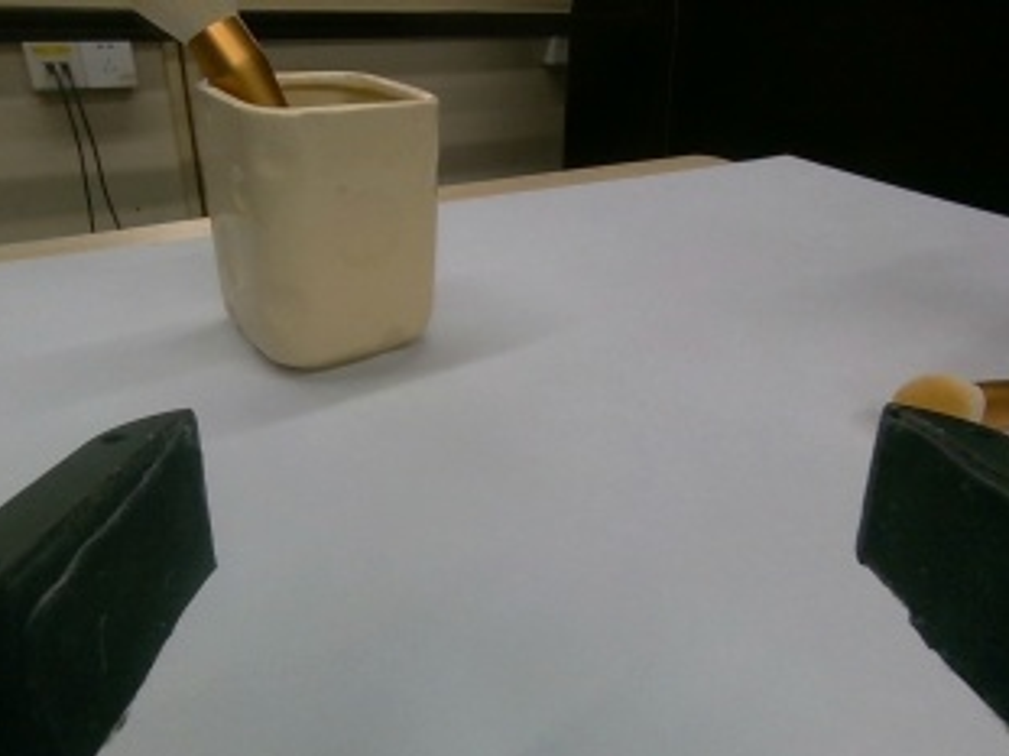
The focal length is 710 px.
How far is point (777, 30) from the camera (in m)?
1.314
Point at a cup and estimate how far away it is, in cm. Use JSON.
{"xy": [319, 167], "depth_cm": 25.6}
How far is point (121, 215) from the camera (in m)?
1.403
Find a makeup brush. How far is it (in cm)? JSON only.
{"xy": [1000, 403], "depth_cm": 28.0}
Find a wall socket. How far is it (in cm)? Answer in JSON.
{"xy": [98, 60], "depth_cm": 124.7}
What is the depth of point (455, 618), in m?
0.197
